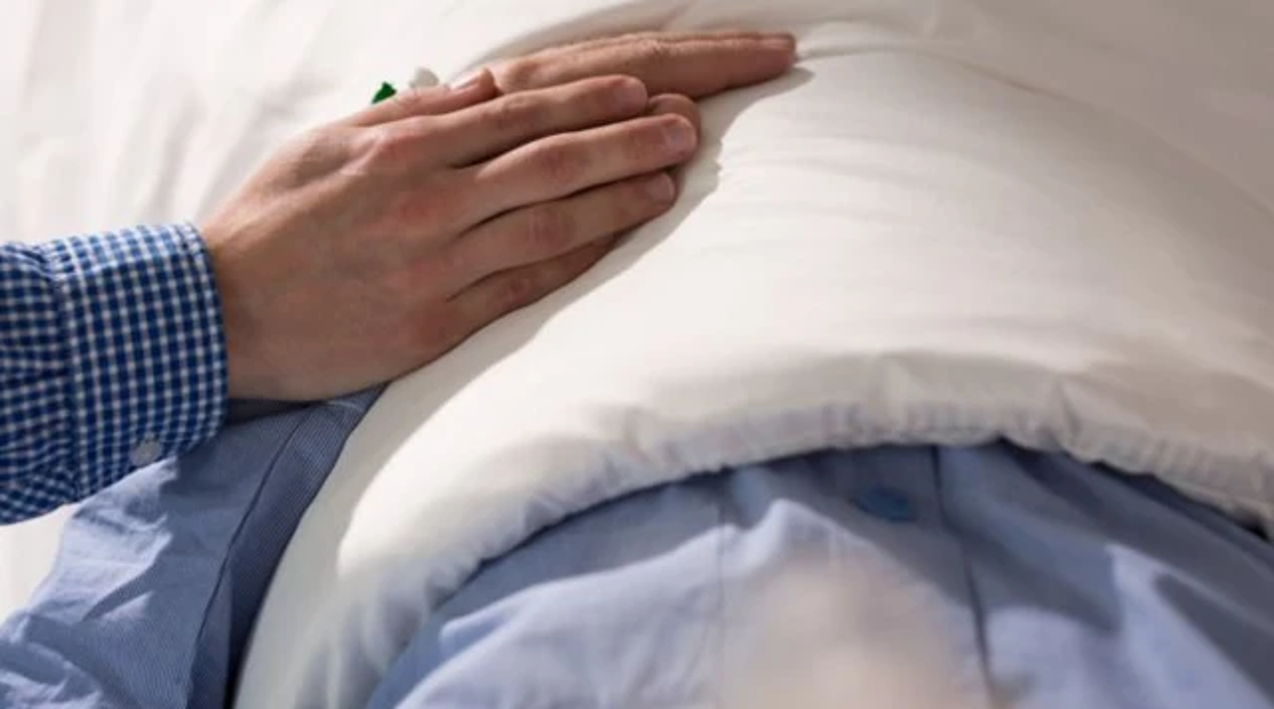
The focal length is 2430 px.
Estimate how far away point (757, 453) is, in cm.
81.0
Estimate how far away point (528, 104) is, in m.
0.94
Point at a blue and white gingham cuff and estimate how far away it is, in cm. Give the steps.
Location: (138, 349)
Endpoints: (136, 467), (140, 228)
Size in the image = sqrt((140 - 136)**2 + (467 - 228)**2) = 239 px
Real size ~ 9.0 cm
Depth = focal length * real size / size in the image = 2430 * 9.0 / 239 = 91.5 cm
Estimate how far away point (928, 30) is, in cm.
95.4
